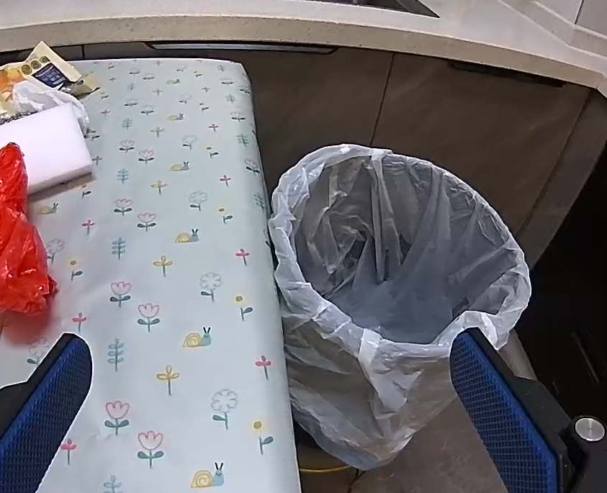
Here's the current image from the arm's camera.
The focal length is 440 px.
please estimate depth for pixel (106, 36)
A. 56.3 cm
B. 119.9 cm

A

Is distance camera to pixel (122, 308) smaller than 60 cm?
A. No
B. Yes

B

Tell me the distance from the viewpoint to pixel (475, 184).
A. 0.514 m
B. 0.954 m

B

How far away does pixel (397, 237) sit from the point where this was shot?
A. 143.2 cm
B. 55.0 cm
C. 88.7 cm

B

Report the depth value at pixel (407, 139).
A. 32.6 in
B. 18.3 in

A

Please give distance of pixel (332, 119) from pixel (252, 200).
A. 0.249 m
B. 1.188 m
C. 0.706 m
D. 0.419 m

D

